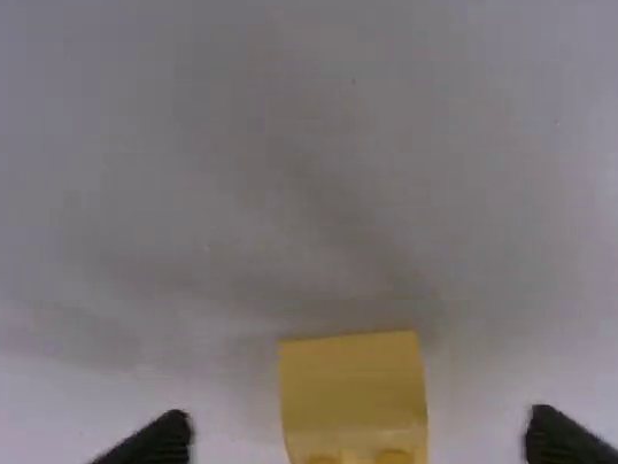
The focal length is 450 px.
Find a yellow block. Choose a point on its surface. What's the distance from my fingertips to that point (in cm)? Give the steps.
Where the fingertips would meet: pixel (361, 433), depth ≈ 9.5 cm
Yellow block: pixel (353, 391), depth ≈ 9.5 cm
Forward = object depth - fingertip depth = 9.5 - 9.5 = 0.0 cm
Right of the fingertips ≈ -0.2 cm
Down from the fingertips ≈ -0.9 cm
Straight-line distance = √(forward² + right² + down²) = √(0.0² + (-0.2)² + (-0.9)²) = 0.9 cm
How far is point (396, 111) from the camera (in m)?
0.076
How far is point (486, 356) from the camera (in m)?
0.113
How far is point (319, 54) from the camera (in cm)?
7.0
